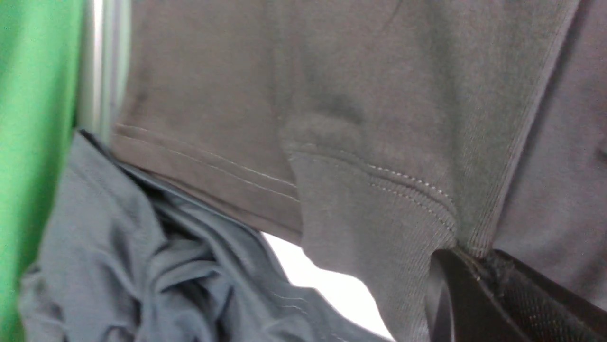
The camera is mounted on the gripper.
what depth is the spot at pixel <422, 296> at About 14.4 centimeters from the camera.
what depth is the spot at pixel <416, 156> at About 15.3 centimeters from the camera.
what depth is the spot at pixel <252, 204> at About 20.1 centimeters from the camera.
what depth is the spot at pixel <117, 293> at About 18.8 centimeters from the camera.
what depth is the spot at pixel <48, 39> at About 20.3 centimeters from the camera.
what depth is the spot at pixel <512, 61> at About 13.0 centimeters from the camera.
